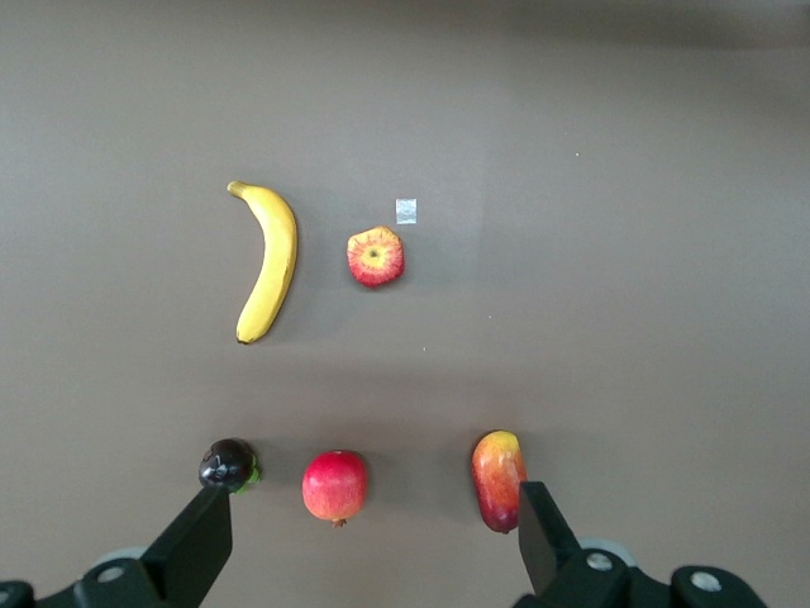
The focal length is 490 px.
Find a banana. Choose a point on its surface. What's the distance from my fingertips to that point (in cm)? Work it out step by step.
Where the fingertips would meet: pixel (378, 495), depth ≈ 16.4 cm
Banana: pixel (271, 209), depth ≈ 55.9 cm
Forward = object depth − fingertip depth = 55.9 − 16.4 = 39.5 cm
Right of the fingertips ≈ -14.6 cm
Down from the fingertips ≈ -17.6 cm
Total distance = √(forward² + right² + down²) = √(39.5² + (-14.6)² + (-17.6)²) = 45.6 cm
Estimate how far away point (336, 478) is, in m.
0.556
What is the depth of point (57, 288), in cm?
59.5
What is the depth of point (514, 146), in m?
0.583
